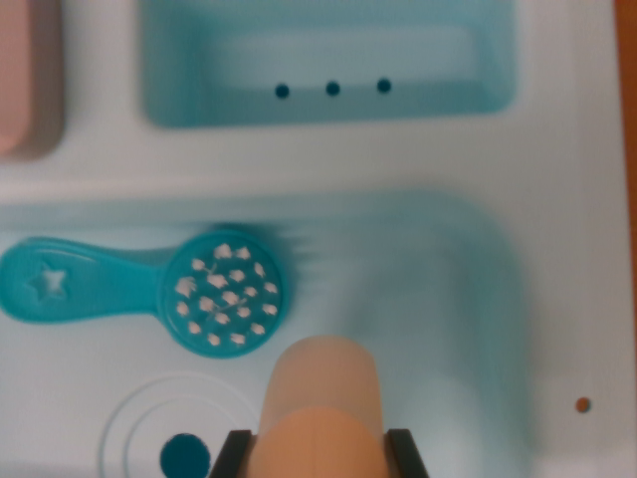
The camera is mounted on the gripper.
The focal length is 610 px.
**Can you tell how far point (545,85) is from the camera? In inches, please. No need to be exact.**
6in

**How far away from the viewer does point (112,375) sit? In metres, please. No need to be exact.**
0.21m

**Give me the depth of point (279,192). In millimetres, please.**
152mm

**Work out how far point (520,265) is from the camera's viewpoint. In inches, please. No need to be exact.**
6in

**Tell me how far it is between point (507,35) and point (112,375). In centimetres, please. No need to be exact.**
16cm

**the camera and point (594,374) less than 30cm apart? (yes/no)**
yes

